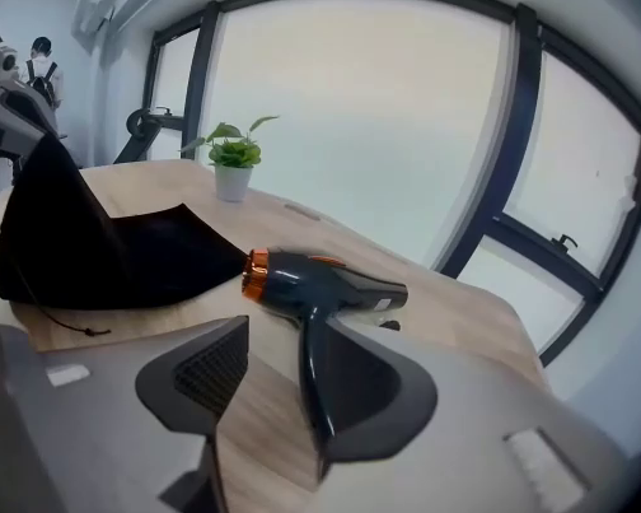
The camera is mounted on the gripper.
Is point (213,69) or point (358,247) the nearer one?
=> Point (358,247).
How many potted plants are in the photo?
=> Just one
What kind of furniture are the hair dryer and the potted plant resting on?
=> Table
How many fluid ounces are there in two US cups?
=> 16 fluid ounces
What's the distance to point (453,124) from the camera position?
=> 566 millimeters.
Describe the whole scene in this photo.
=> A dark hair dryer with a shiny orange end is between the two dark jaws of a gripper, above a light wooden surface. A black fabric-like item and a small green plant in a white pot are nearby. Large dark-framed windows are behind them, and a person stands in the background at the upper left.
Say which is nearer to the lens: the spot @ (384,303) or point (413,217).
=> The spot @ (384,303).
